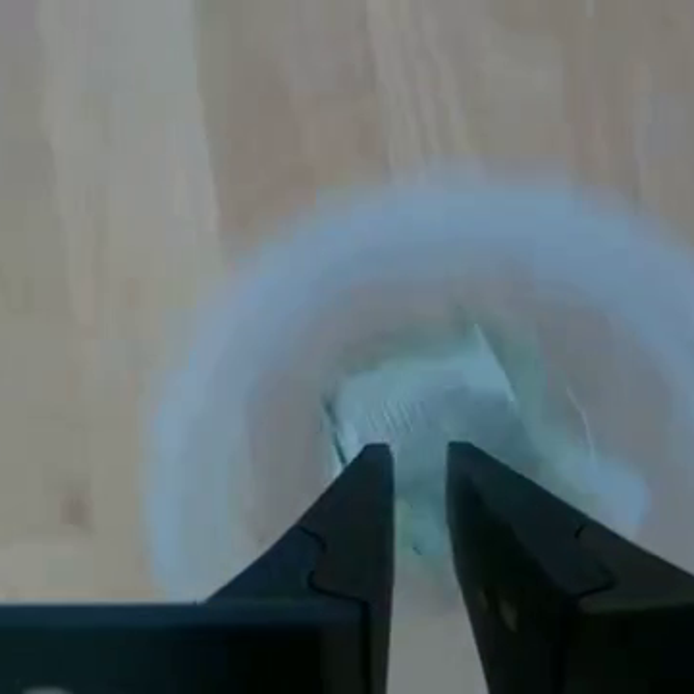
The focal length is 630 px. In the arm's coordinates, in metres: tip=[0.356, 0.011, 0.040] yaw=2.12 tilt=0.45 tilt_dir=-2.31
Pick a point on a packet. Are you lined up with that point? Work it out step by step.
Packet: pixel (421, 401)
Going straight down, the gripper lands at: (422, 447)
Offset right in the picture ≈ 0.000 m
Offset up in the picture ≈ 0.011 m
Picture right, in the arm's axes = (cos(yaw), sin(yaw)) = (cos(2.12), sin(2.12)) = (-0.522, 0.853)
Picture up, in the arm's axes = (-sin(yaw), cos(yaw)) = (-0.853, -0.522)
Move = offset right · picture right + offset up · picture up = 0.000 · (-0.522, 0.853) + 0.011 · (-0.853, -0.522) = (-0.009, -0.006) m
New position = tip + move = (0.356, 0.011) + (-0.009, -0.006) = (0.347, 0.005) m
Length of the move = √((-0.009)² + (-0.006)²) = 0.011 m
Lined up (within 0.02 m)? 0.011 < 0.02, so yes
